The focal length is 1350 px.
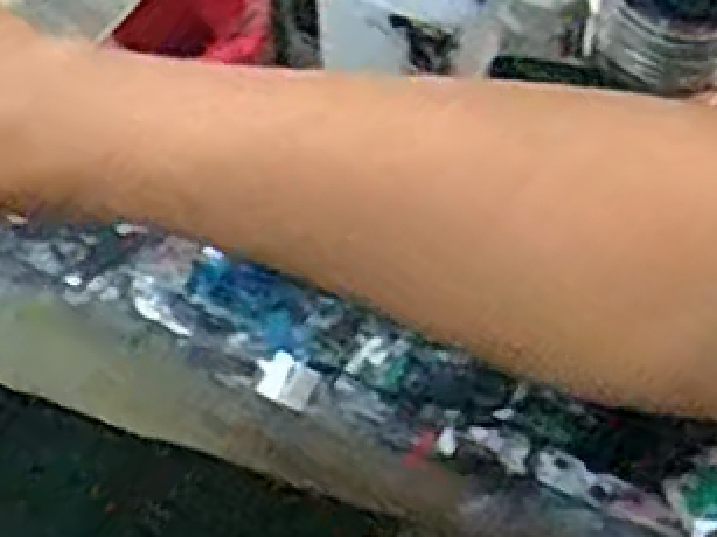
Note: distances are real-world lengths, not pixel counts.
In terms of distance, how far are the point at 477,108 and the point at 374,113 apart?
0.031 metres

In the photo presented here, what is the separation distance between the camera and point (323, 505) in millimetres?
841

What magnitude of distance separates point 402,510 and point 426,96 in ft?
1.551

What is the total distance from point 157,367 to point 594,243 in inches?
21.24

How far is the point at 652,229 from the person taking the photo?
0.388 metres

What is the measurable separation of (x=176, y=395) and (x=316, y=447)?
9.7cm

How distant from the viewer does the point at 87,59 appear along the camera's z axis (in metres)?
0.418

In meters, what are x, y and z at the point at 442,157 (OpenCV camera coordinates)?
(0.025, -0.033, 0.406)

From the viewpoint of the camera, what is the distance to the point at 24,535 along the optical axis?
0.816 metres

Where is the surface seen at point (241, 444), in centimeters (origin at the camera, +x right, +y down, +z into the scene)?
(-7.4, 11.2, 87.1)

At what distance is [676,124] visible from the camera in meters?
0.400

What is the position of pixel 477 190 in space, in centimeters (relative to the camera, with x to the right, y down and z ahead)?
(3.6, -2.3, 40.1)

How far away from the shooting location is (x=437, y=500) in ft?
2.778

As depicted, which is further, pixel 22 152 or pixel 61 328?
pixel 61 328

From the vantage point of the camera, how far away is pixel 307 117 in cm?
41.0

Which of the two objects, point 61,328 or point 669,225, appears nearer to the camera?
point 669,225

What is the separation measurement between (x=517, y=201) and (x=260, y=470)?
1.635 feet

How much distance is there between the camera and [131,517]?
81.4 centimetres

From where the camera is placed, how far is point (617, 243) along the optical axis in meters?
0.391

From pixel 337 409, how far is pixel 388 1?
0.267 m
